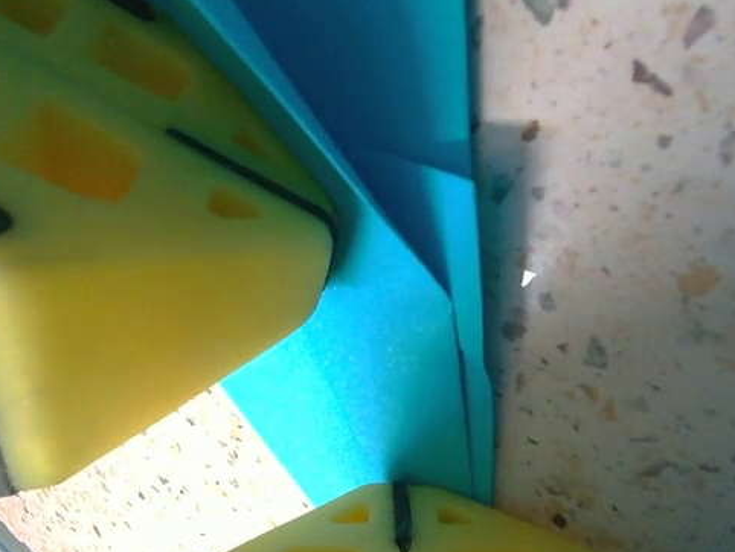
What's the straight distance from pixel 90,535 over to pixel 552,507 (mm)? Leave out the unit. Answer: 178
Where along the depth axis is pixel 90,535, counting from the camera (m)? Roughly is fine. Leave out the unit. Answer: 0.20
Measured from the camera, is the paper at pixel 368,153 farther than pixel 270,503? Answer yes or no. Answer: no
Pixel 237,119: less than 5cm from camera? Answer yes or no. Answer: no
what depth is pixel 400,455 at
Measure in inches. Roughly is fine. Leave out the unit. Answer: 3
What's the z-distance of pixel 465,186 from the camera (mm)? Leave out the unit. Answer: 65
